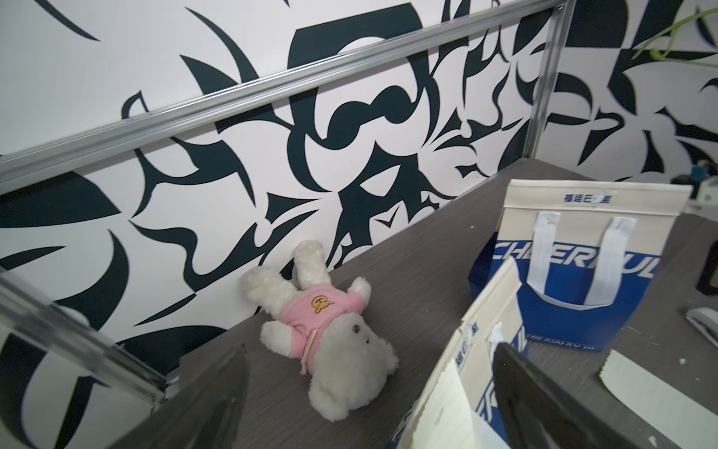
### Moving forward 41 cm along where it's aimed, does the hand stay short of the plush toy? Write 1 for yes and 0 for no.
0

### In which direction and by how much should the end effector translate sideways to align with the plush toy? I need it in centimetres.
left by 7.2 cm

